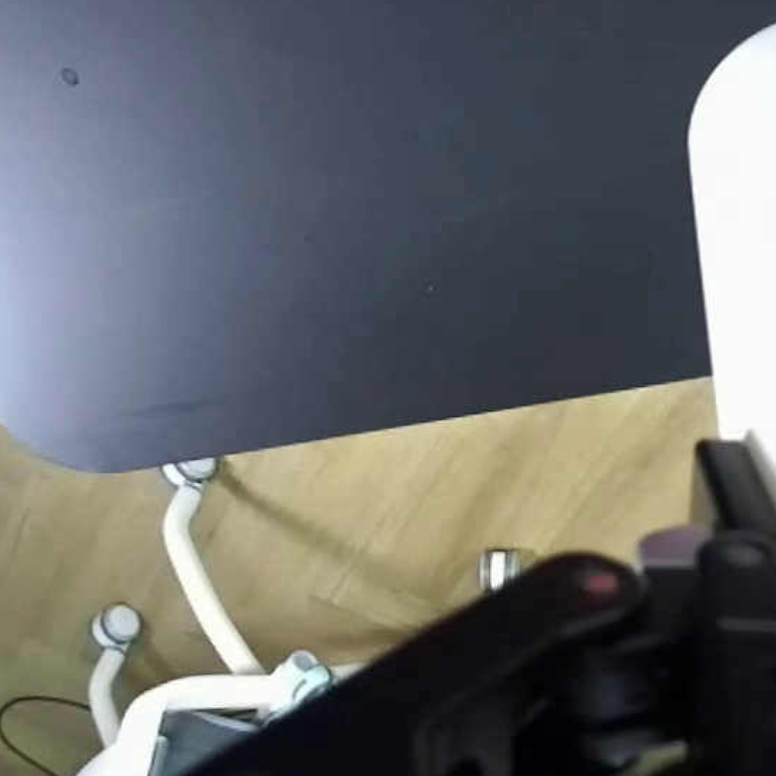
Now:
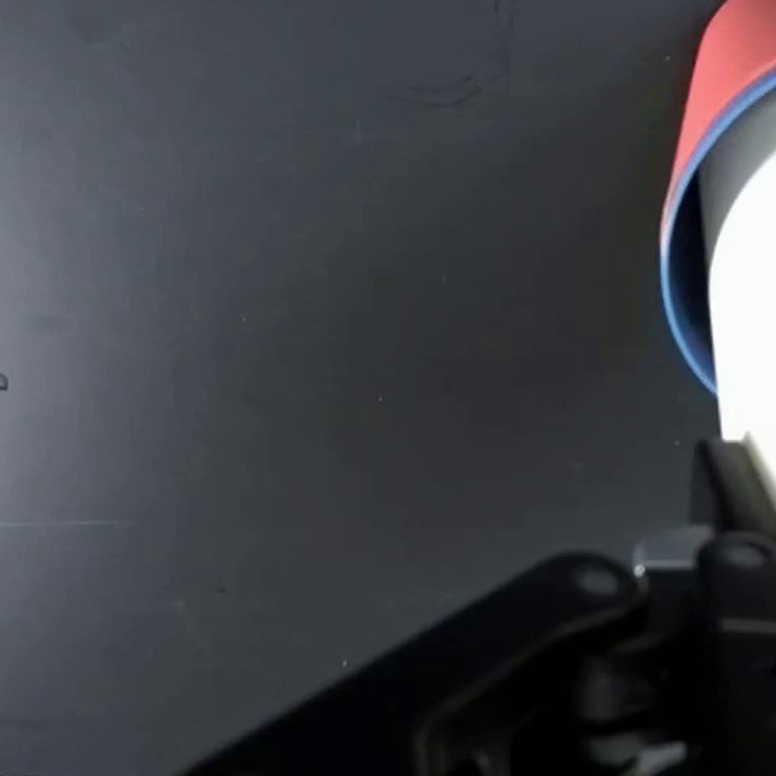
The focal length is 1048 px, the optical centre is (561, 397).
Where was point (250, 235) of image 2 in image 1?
out of view
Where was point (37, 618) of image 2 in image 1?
[168, 302]
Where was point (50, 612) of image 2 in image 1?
[176, 294]
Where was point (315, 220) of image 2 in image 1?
out of view
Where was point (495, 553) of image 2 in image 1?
[534, 144]
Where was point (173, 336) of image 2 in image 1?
out of view
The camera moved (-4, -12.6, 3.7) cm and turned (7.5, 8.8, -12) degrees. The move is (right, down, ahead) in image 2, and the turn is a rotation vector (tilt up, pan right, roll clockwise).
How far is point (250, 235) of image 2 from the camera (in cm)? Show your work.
Same point in image 1: out of view, so can't triangulate
Depth by eye ≈ 38.1 cm
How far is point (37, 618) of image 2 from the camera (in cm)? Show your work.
Same point in image 1: (168, 302)
Lens distortion: small
Without the rotation = (168, 302) rotated by (-7.5, -8.8, 12) degrees = (-6, 335)
Parallax in y = 335 - 618 = -283 px
Pixels from centre = 335 - 397 = -62 px
Depth = (focal length × move down - pixels from centre × move ahead) / parallax = (1048 × (-12.6) - (-62) × 3.7) / (-283) = (-13204.8 - (-229.4)) / (-283) = -12975.4 / (-283) = 45.8 cm
